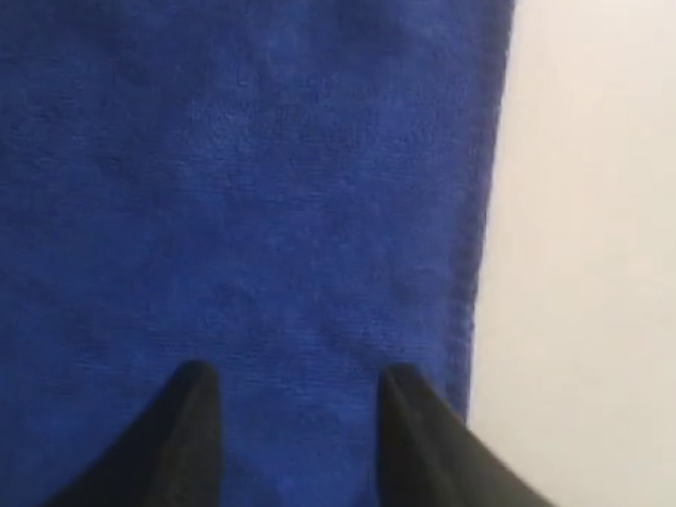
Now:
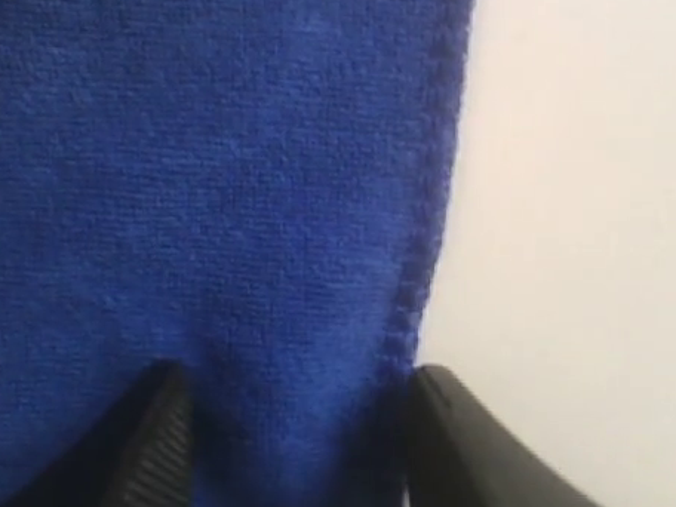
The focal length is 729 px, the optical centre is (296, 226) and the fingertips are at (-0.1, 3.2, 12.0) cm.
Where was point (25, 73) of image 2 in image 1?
[210, 131]
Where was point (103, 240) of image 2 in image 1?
[253, 246]
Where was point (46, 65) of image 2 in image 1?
[223, 126]
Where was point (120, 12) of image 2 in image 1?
[273, 94]
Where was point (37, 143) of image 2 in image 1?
[213, 177]
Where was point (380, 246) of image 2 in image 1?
[440, 256]
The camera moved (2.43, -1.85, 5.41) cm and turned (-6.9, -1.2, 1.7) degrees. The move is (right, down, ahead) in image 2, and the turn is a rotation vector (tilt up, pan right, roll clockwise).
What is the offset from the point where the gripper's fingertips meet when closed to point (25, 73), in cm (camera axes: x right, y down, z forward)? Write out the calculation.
In image 1: (210, 131)
Lens distortion: small
Without the rotation = (210, 131) rotated by (6.9, 1.2, -1.7) degrees = (219, 43)
Shift in x = 219 - 25 = 194 px
Pixels from centre = 219 - 296 = -77 px
Depth = (focal length * move right - pixels from centre * move ahead) / shift = (729 * 2.43 - (-77) * 5.41) / 194 = (1771.47 - (-416.57)) / 194 = 2188.04 / 194 = 11.3 cm
Right of the camera = (x - centre x) * depth / focal length = (25 - 296) * 11.3 / 729 = -4.2 cm
Down from the camera = (y - centre y) * depth / focal length = (73 - 226) * 11.3 / 729 = -2.4 cm
From the fingertips = (right, down, depth) - fingertips = (-4.2, -2.4, 11.3) - (-0.1, 3.2, 12.0) = (-4.1, -5.6, -0.7) cm
Between the fingers? no
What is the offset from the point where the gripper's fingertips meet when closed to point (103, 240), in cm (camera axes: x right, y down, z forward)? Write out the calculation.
In image 1: (253, 246)
Lens distortion: small
Without the rotation = (253, 246) rotated by (6.9, 1.2, -1.7) degrees = (267, 159)
Shift in x = 267 - 103 = 164 px
Pixels from centre = 267 - 296 = -29 px
Depth = (focal length * move right - pixels from centre * move ahead) / shift = (729 * 2.43 - (-29) * 5.41) / 164 = (1771.47 - (-156.89)) / 164 = 1928.36 / 164 = 11.8 cm
Right of the camera = (x - centre x) * depth / focal length = (103 - 296) * 11.8 / 729 = -3.1 cm
Down from the camera = (y - centre y) * depth / focal length = (240 - 226) * 11.8 / 729 = 0.2 cm
From the fingertips = (right, down, depth) - fingertips = (-3.1, 0.2, 11.8) - (-0.1, 3.2, 12.0) = (-3.0, -3.0, -0.2) cm
Between the fingers? no
